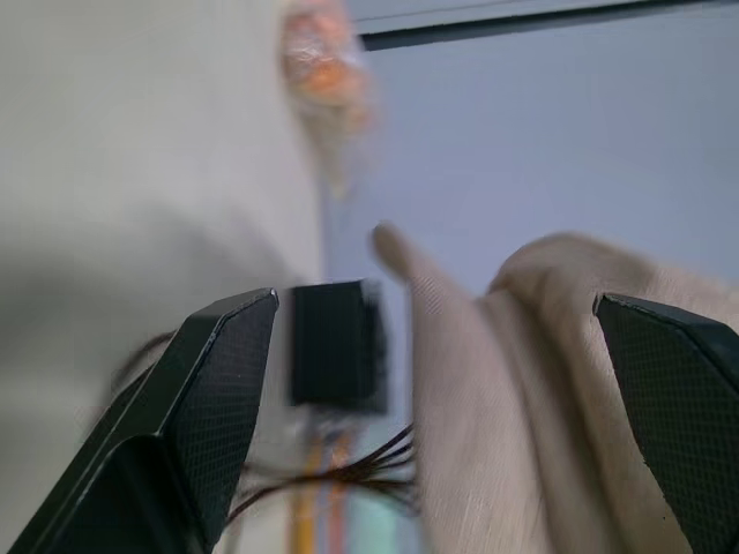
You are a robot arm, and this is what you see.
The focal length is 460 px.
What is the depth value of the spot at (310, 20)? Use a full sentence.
The spot at (310, 20) has a depth from the camera of 19.2 in.
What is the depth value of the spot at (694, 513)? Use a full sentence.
The spot at (694, 513) has a depth from the camera of 2.8 in.
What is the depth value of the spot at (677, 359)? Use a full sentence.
The spot at (677, 359) has a depth from the camera of 2.9 in.
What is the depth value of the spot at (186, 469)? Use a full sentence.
The spot at (186, 469) has a depth from the camera of 2.5 in.
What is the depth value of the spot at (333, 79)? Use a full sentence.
The spot at (333, 79) has a depth from the camera of 19.5 in.
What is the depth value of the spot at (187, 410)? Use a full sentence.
The spot at (187, 410) has a depth from the camera of 2.5 in.
